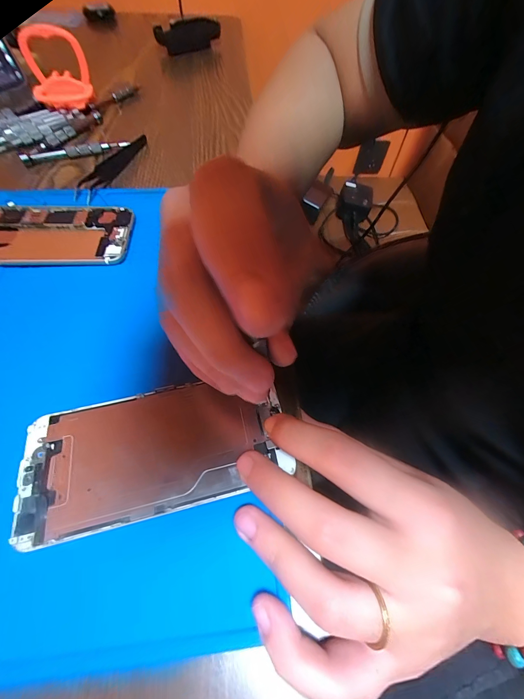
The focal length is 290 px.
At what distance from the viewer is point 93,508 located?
14.0cm

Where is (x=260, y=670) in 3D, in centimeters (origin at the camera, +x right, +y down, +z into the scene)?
(0.0, 12.7, 11.7)

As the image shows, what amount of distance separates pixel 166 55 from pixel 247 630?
2.332 ft

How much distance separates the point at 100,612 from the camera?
12.4 cm

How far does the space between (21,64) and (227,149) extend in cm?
32.2

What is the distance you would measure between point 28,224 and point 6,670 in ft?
0.91

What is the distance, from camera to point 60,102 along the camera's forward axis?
343 mm

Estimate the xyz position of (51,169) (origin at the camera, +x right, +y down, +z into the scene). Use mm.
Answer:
(-212, -182, 298)

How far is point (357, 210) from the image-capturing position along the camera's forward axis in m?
0.74

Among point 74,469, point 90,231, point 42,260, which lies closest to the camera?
point 74,469

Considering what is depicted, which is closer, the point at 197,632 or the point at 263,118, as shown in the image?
the point at 197,632

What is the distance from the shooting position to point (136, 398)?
17.0 cm

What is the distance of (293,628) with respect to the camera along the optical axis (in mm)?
114

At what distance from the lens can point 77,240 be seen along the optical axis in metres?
0.24

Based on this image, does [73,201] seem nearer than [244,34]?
Yes

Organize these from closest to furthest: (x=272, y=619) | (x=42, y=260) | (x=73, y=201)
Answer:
1. (x=272, y=619)
2. (x=42, y=260)
3. (x=73, y=201)

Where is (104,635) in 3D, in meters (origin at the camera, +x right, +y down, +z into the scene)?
(-0.063, 0.115, 0.120)

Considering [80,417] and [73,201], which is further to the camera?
[73,201]

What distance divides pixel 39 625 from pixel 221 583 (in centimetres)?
7.4

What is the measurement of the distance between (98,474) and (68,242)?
186mm

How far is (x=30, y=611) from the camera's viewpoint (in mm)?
124

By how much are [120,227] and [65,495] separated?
0.20 m

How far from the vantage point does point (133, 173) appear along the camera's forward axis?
295 millimetres
